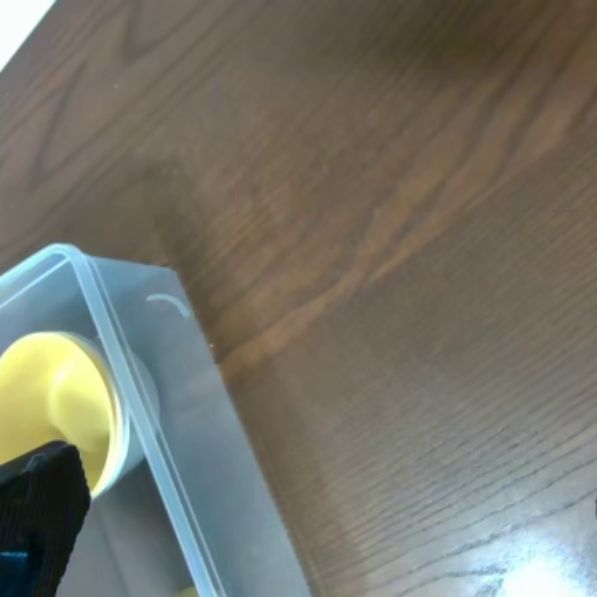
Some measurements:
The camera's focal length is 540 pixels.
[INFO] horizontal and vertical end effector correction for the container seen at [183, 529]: Left by 3.1 inches / down by 5.9 inches.
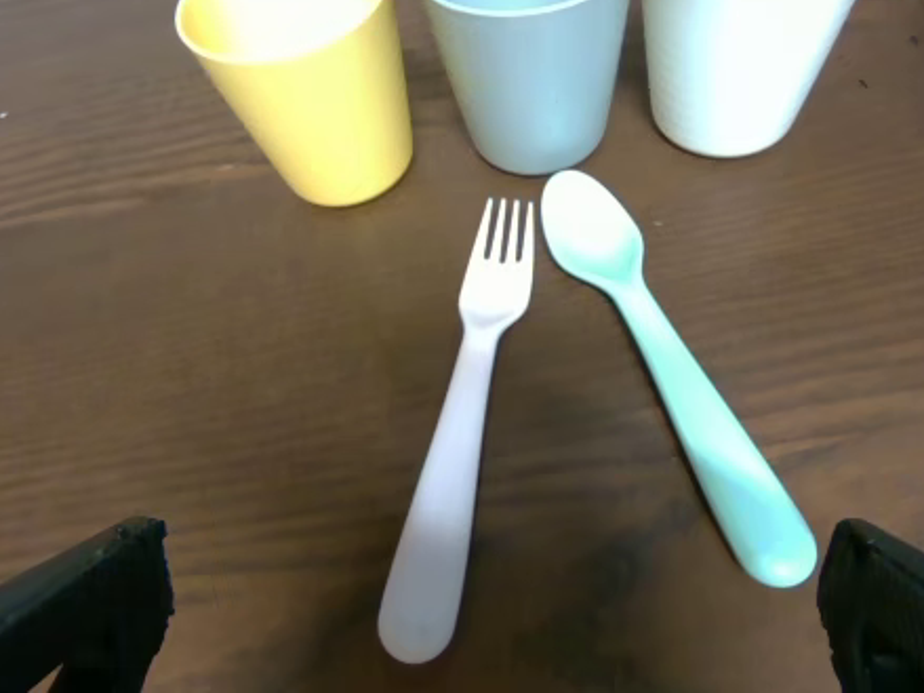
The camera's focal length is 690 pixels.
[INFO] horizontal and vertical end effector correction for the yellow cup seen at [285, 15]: Left by 3.1 inches / up by 2.4 inches.
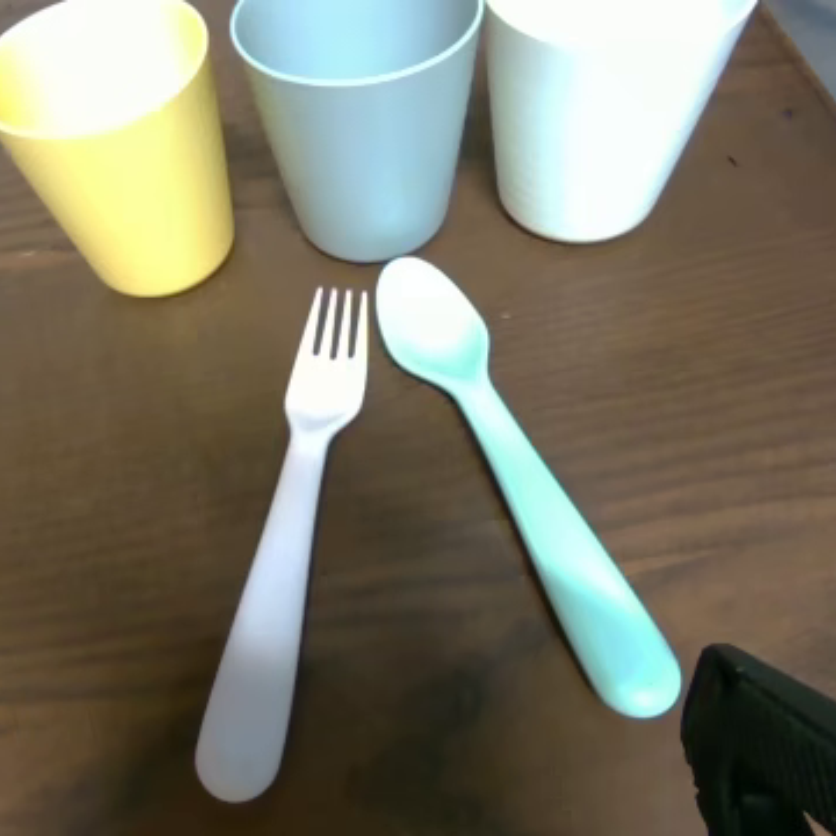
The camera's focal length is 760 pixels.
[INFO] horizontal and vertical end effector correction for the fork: Left by 0.7 inches / down by 3.4 inches.
